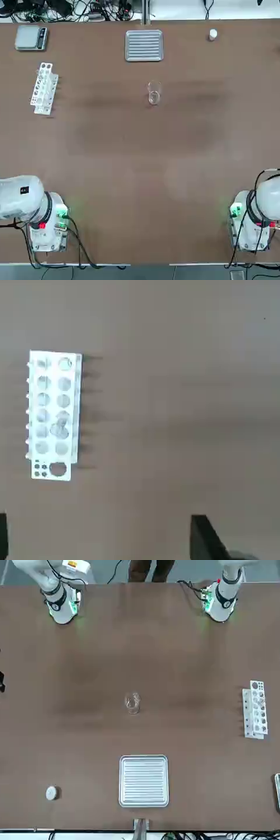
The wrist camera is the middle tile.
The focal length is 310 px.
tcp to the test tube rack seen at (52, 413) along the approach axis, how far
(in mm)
About 382 mm
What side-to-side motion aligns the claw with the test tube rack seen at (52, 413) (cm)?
10.9 cm to the left
